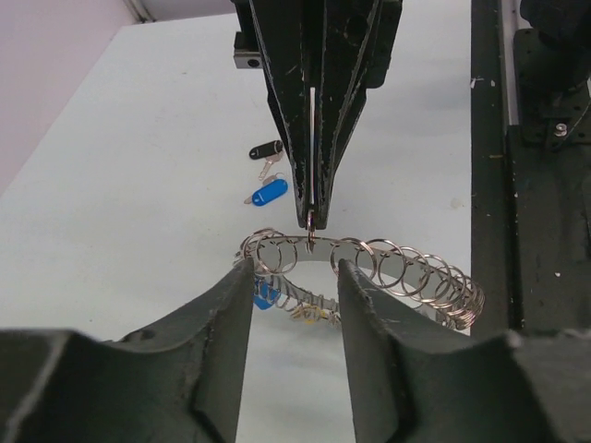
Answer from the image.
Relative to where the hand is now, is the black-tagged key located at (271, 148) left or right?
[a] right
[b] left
[b] left
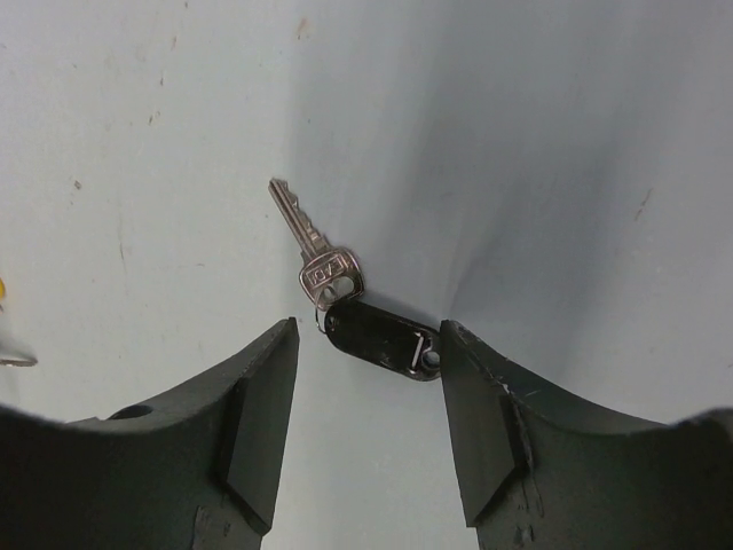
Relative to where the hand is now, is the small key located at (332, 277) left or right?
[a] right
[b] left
[b] left
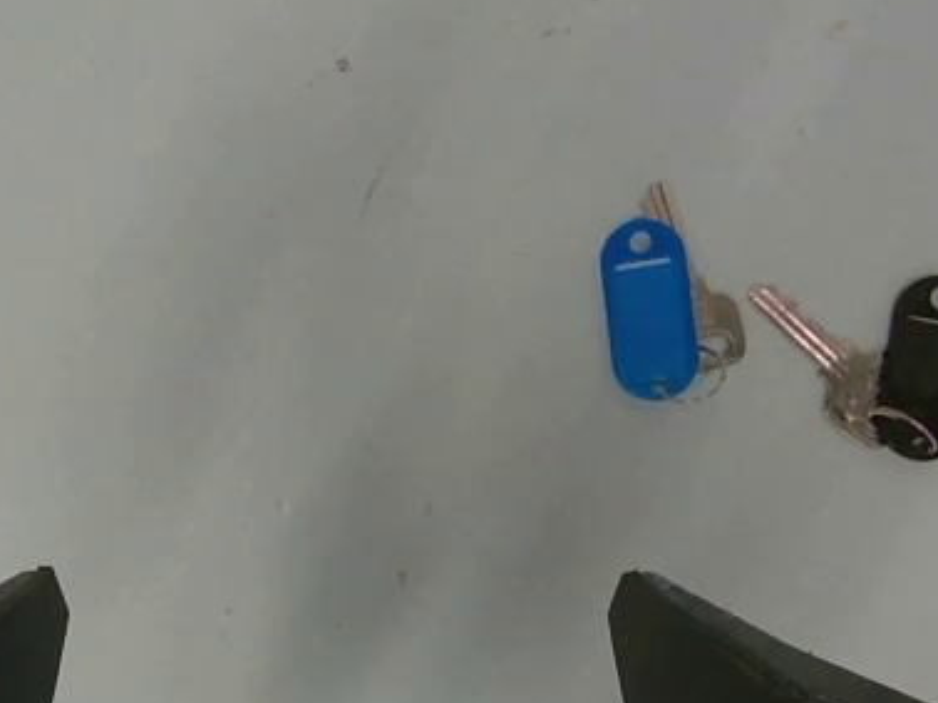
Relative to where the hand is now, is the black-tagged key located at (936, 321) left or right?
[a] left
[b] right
[b] right
